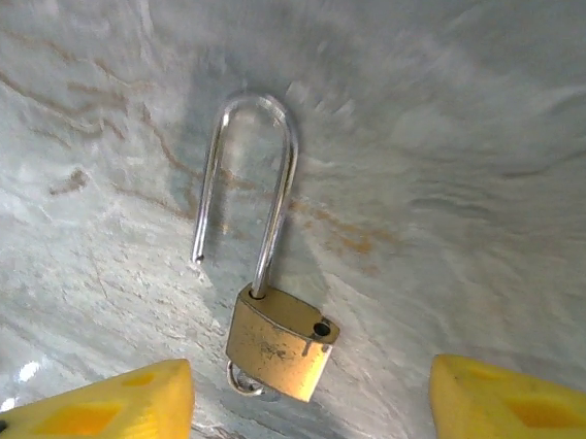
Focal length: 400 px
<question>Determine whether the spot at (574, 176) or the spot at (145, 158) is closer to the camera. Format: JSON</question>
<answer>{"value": "spot at (574, 176)"}</answer>
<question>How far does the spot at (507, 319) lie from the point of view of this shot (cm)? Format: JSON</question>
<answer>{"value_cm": 9.1}</answer>
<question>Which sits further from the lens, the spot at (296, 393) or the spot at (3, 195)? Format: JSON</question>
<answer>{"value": "spot at (3, 195)"}</answer>
